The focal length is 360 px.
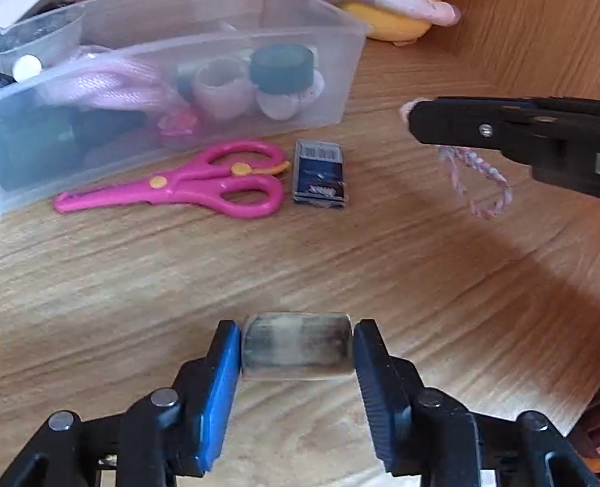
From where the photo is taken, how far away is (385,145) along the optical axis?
230 millimetres

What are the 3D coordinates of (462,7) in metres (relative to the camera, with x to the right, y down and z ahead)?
(0.200, -0.289, 0.334)

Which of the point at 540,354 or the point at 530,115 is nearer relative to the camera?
the point at 530,115

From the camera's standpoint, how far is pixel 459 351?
144 mm

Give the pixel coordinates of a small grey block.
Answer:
[296, 346]

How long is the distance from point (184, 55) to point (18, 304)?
0.144 m

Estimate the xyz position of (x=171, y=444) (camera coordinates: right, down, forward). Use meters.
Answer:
(-0.029, 0.045, 0.067)

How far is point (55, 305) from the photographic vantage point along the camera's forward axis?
0.133m

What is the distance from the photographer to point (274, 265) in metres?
0.162

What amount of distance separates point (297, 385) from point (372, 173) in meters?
0.135

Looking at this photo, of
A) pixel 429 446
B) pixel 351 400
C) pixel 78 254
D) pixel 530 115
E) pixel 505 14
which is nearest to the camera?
pixel 429 446

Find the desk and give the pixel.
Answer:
[124,283]

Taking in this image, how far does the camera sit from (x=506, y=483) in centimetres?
5.7

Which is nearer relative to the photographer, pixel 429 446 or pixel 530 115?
pixel 429 446

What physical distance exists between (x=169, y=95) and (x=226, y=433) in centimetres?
15.8

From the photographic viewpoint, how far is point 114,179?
0.600 ft

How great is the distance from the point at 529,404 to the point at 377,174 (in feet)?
0.508

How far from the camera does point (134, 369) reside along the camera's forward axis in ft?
0.404

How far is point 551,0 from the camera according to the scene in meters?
0.231
